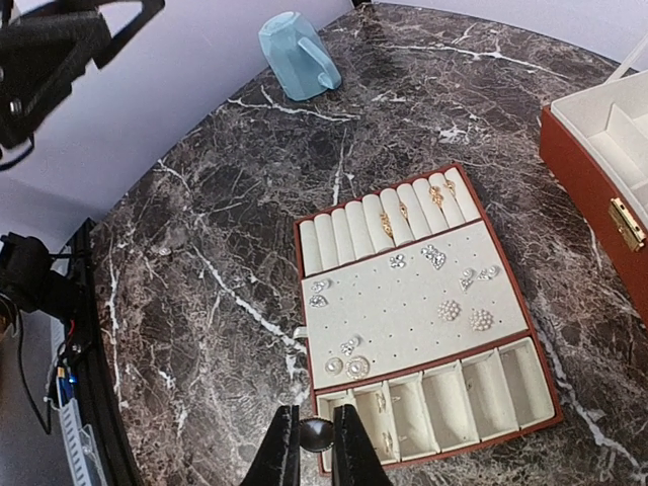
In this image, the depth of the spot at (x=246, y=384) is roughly 27.3 cm.
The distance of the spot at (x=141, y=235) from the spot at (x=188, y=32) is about 35.5 cm.
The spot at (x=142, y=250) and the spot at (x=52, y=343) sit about 23.7 cm from each other.
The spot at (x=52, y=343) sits 43.0 cm from the camera.
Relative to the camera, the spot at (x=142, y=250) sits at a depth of 43.8 cm.
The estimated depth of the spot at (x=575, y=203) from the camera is 22.6 cm.
